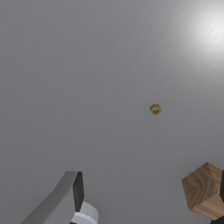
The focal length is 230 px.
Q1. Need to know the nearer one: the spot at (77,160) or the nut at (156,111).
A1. The nut at (156,111).

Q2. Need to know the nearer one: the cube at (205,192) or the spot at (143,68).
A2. The spot at (143,68).

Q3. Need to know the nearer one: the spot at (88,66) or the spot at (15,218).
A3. The spot at (88,66).

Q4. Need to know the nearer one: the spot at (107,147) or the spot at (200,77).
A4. The spot at (200,77).

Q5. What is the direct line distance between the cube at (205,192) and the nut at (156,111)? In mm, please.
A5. About 112 mm.

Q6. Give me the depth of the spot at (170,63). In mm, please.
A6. About 194 mm.

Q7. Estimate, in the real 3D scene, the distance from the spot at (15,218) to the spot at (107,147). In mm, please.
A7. About 202 mm.

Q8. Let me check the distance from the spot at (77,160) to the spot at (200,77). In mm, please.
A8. About 163 mm.

